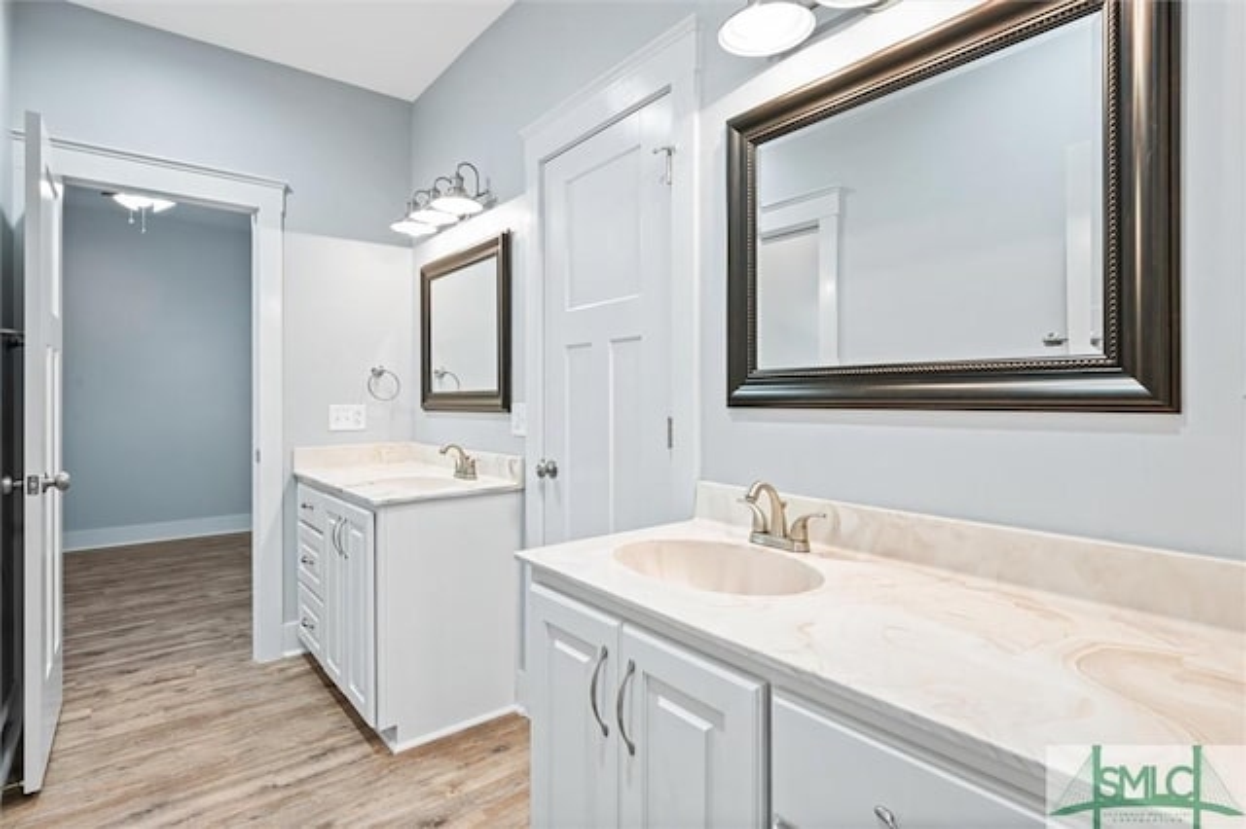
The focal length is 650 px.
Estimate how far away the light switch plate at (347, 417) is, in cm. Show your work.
Endpoints: (328, 417), (366, 417)
True span ≈ 19.1 cm
Apparent span = 366 - 328 = 38 px
Depth = focal length · true span / apparent span = 650 · 19.1 / 38 = 326.7 cm
